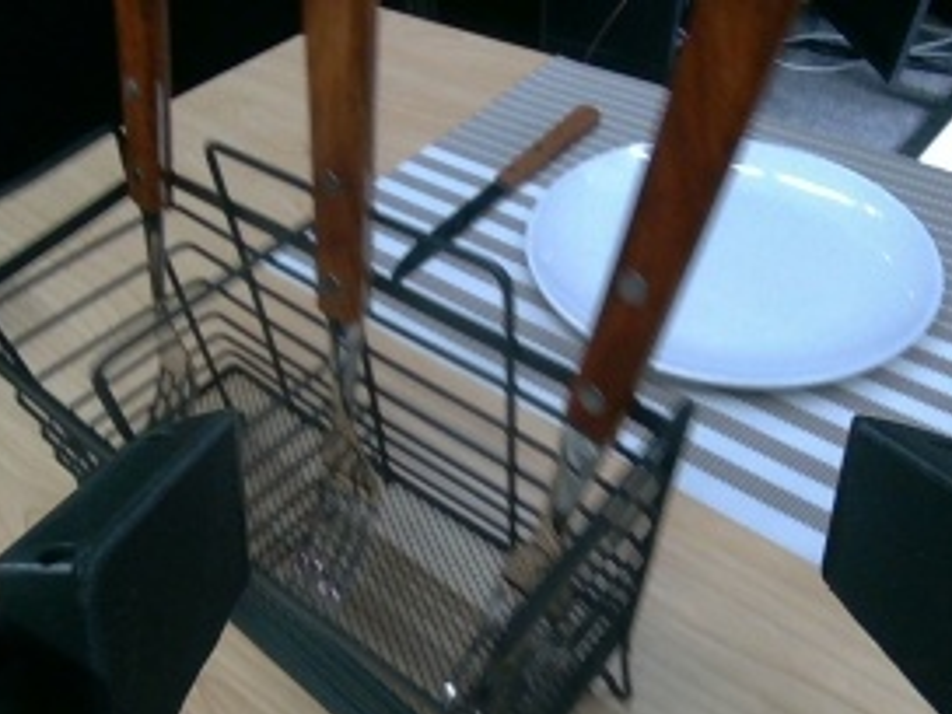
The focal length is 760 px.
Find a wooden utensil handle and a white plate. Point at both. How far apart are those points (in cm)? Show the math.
Wooden utensil handle: pixel (341, 169), depth ~ 17.4 cm
White plate: pixel (810, 295), depth ~ 37.8 cm
Offset in the image plane ~ 20.1 cm
Depth offset = 37.8 - 17.4 = 20.4 cm
Straight-line distance = sqrt(offset in the image plane**2 + depth offset**2) = sqrt(20.1**2 + 20.4**2) = 28.6 cm
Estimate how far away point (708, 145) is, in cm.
13.2
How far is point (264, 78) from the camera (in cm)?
57.6
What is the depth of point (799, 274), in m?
0.389
